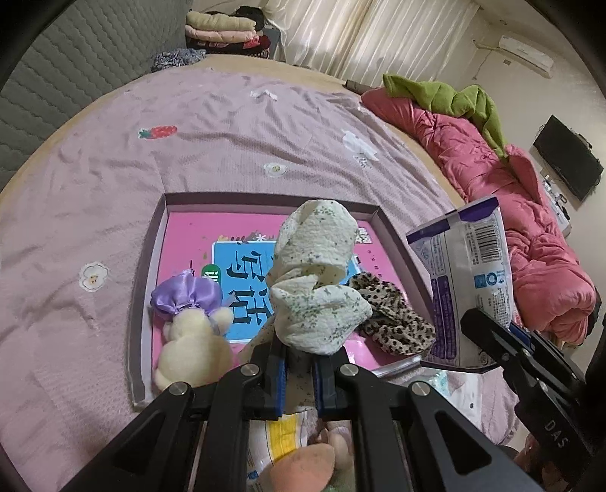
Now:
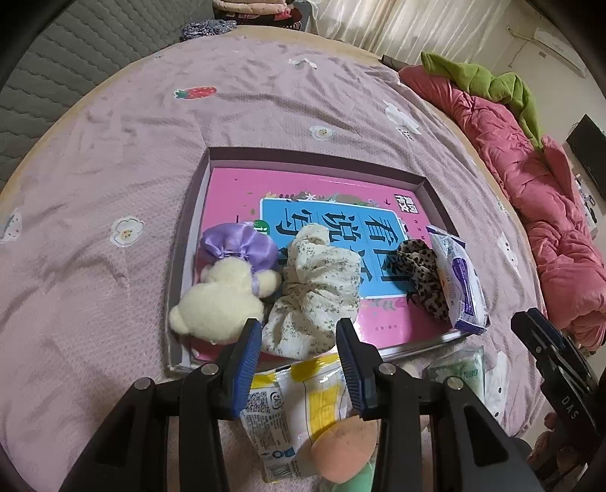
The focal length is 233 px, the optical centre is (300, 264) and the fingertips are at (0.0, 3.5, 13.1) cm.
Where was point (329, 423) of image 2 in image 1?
[290, 450]
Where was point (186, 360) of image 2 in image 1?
[148, 396]
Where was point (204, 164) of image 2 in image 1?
[160, 211]
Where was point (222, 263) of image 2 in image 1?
[180, 317]
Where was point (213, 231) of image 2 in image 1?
[162, 288]
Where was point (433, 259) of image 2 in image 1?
[383, 294]
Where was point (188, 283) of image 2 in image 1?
[147, 334]
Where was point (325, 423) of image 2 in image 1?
[286, 450]
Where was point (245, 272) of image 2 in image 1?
[202, 318]
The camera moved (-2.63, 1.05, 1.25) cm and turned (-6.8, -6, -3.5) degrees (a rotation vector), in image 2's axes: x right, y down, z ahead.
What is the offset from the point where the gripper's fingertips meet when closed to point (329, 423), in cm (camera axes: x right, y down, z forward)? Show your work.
In image 1: (290, 450)
Lens distortion: too large to triangulate
Depth ≈ 13.9 cm
Right of the camera ≈ 2.1 cm
Down from the camera ≈ 11.4 cm
From the fingertips = (right, down, depth) - fingertips = (2.1, 11.4, 13.9) - (0.0, 3.5, 13.1) = (2.1, 7.9, 0.8) cm
Is that point where the fingertips would close? no
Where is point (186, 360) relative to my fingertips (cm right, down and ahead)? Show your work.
In image 1: (148, 396)
Lens distortion: too large to triangulate
Depth ≈ 13.6 cm
Right of the camera ≈ -7.8 cm
Down from the camera ≈ 6.6 cm
From the fingertips = (right, down, depth) - fingertips = (-7.8, 6.6, 13.6) - (0.0, 3.5, 13.1) = (-7.8, 3.1, 0.5) cm
Is that point where the fingertips would close? no
